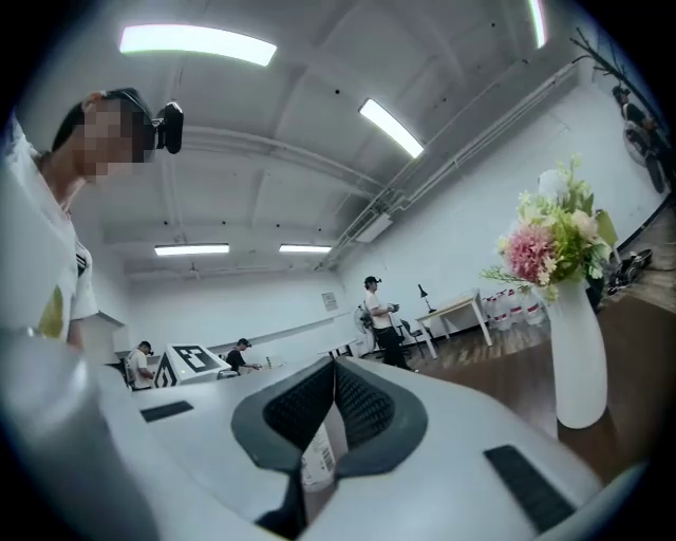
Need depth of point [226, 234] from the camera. 2.63 m
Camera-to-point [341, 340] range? 4.17 m
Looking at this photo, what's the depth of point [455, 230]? 2.47 m
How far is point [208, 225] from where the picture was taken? 2.30 m
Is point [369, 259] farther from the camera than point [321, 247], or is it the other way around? point [369, 259]
